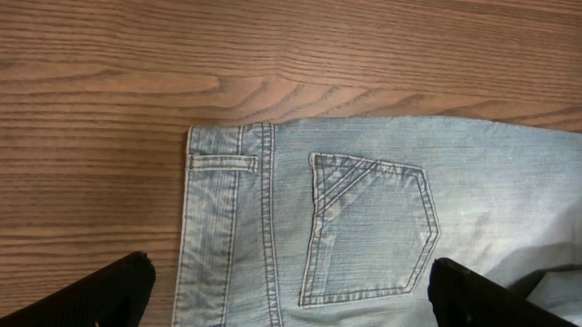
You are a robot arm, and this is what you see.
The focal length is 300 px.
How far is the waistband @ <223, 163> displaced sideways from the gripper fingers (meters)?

left 0.056 m

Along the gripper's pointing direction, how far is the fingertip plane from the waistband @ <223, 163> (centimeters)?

14.8 cm

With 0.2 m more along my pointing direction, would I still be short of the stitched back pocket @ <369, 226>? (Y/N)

N

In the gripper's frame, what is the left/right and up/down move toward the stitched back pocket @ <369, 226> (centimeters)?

right 7.1 cm and down 9.7 cm

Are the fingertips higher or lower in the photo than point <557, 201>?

lower

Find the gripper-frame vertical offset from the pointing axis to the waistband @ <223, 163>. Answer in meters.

down 0.035 m

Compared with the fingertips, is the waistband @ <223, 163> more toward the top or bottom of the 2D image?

top

